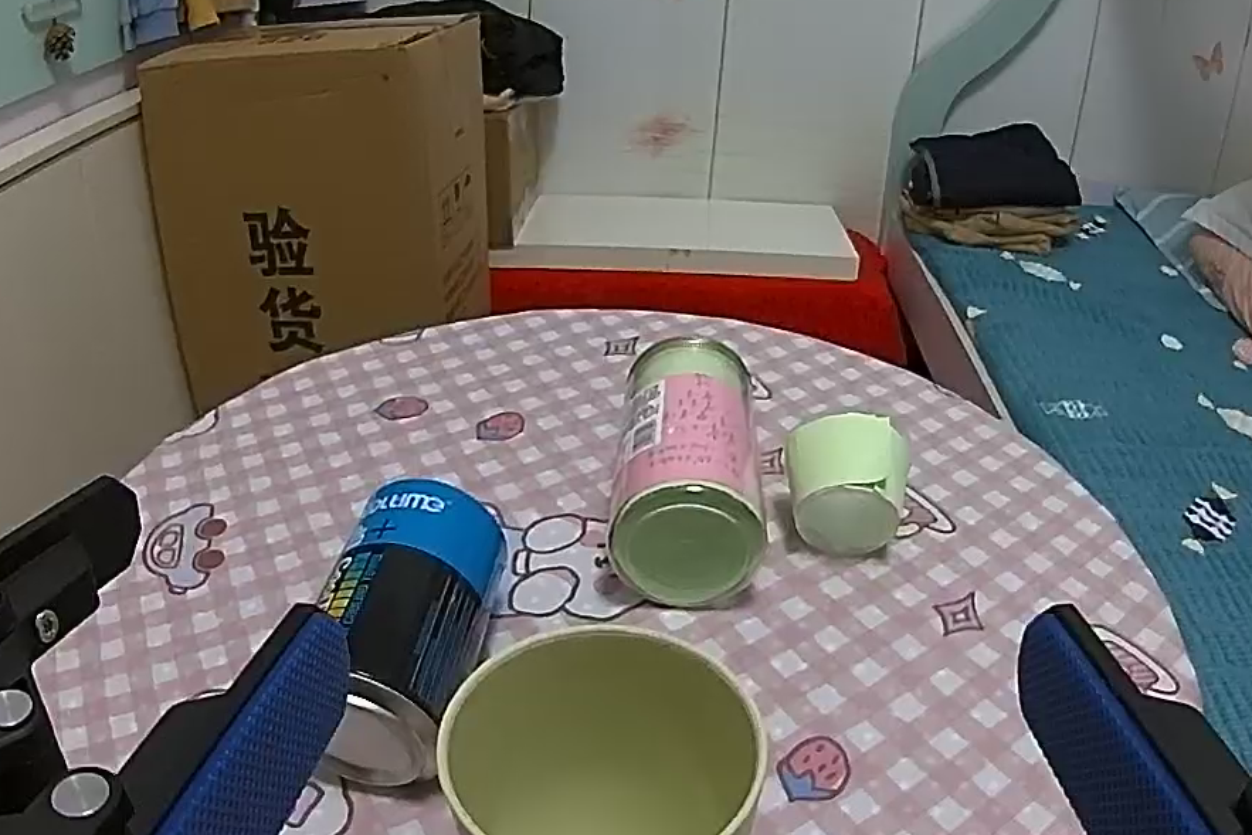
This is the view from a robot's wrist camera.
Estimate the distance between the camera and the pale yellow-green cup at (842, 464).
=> 39.0 cm
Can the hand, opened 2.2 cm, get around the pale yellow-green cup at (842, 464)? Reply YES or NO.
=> NO
